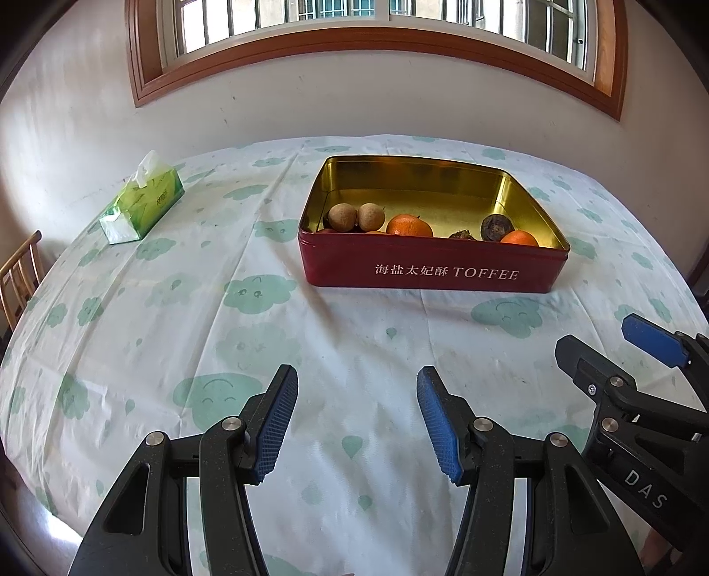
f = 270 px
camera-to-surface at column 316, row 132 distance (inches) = 24.4
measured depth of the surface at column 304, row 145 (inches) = 19.1
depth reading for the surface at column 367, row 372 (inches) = 6.8
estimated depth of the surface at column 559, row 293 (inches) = 8.4
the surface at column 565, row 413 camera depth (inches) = 5.5
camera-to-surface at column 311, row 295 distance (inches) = 8.6
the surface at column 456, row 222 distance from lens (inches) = 11.4
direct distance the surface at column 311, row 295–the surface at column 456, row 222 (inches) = 7.4
